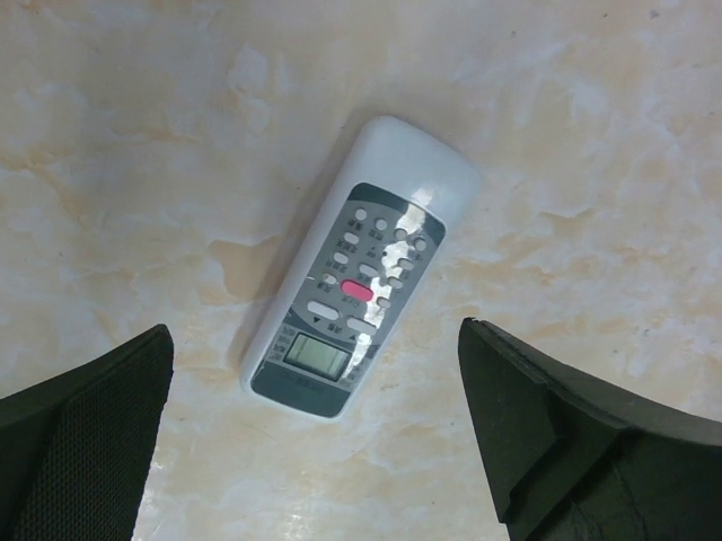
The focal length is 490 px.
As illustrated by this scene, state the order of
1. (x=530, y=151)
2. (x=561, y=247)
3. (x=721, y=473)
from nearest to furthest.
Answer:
(x=721, y=473) < (x=530, y=151) < (x=561, y=247)

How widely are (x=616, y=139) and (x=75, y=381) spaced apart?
0.236 metres

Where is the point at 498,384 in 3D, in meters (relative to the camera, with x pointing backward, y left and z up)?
(-0.115, -0.031, -0.026)

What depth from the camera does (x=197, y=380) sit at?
0.721ft

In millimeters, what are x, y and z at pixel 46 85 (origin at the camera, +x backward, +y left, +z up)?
(-167, 115, 68)

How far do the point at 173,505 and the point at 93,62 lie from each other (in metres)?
0.208

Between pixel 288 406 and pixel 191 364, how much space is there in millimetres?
48

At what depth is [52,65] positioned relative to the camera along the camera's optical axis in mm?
166

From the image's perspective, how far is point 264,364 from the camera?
20.6 centimetres

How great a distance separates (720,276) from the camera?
272mm

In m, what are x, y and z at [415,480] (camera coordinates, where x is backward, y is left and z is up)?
(-0.270, -0.029, -0.116)

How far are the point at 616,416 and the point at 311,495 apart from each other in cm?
21.3

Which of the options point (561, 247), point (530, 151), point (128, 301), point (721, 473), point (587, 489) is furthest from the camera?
point (561, 247)

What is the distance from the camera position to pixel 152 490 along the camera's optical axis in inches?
9.19

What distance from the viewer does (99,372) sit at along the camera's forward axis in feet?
0.306

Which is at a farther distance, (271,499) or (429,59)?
(271,499)

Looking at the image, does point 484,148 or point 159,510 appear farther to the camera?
point 159,510

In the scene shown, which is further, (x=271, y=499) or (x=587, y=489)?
(x=271, y=499)

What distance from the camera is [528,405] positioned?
10.1cm

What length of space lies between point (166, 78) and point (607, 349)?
0.827 ft

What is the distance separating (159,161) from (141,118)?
1.7cm

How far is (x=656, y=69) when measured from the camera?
22.3 cm

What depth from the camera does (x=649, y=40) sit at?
0.715ft
